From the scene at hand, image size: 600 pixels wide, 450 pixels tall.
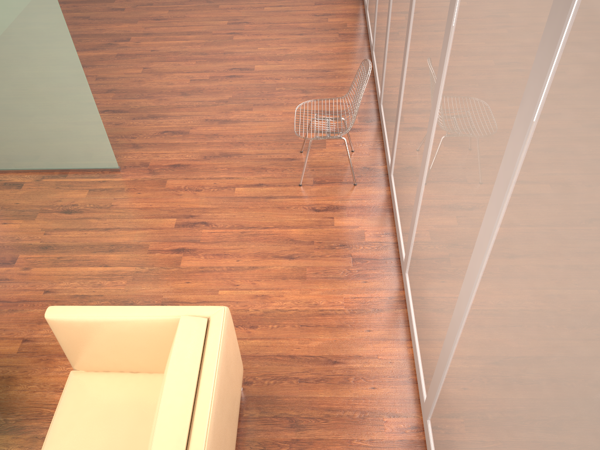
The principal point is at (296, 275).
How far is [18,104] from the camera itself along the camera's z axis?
3.96 meters

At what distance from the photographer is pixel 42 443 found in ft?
9.31

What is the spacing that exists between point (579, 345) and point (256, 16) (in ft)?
20.5

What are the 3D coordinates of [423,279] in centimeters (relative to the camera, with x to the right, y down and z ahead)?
(69, 2, 281)

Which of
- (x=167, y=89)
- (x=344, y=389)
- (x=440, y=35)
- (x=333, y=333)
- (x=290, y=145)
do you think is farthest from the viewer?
(x=167, y=89)

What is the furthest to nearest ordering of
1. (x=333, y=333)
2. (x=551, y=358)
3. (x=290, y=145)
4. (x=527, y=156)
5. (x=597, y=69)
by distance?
(x=290, y=145), (x=333, y=333), (x=527, y=156), (x=551, y=358), (x=597, y=69)

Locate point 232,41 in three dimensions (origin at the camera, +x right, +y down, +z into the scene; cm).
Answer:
(-73, -266, 591)

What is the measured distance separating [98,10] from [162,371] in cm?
587

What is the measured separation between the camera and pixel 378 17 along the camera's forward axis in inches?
195

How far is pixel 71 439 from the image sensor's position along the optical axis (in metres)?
2.40

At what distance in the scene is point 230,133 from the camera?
471 centimetres

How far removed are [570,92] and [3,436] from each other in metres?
3.11

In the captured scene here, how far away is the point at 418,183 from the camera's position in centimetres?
293

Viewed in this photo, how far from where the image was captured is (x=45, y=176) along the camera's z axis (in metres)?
4.40

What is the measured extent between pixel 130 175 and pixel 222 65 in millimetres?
1930

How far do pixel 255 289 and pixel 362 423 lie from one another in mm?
1164

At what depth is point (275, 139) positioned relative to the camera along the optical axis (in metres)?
4.63

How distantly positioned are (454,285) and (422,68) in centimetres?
135

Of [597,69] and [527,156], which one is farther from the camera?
[527,156]

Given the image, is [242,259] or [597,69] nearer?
[597,69]

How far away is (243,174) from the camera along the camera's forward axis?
14.1 feet

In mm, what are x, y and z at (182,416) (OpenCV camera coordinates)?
(-446, 552, 2025)

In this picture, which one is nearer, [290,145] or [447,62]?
[447,62]
